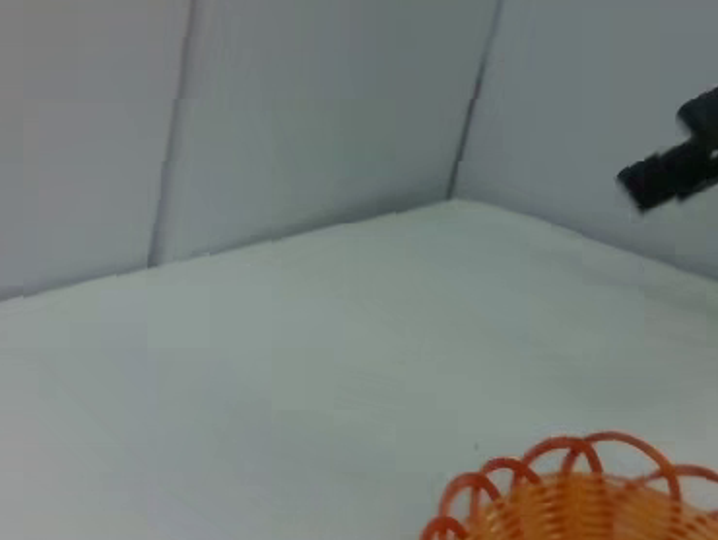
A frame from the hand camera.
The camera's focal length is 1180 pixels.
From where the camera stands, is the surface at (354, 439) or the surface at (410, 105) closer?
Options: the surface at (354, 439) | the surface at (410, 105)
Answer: the surface at (354, 439)
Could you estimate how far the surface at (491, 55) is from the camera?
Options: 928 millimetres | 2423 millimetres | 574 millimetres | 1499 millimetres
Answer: 928 millimetres
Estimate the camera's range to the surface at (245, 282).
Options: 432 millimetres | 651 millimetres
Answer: 651 millimetres
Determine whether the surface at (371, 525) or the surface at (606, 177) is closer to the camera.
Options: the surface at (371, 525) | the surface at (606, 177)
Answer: the surface at (371, 525)
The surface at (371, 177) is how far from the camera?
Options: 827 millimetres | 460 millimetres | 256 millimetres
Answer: 827 millimetres
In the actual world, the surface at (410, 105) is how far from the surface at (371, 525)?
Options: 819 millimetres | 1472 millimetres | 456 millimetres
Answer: 456 millimetres
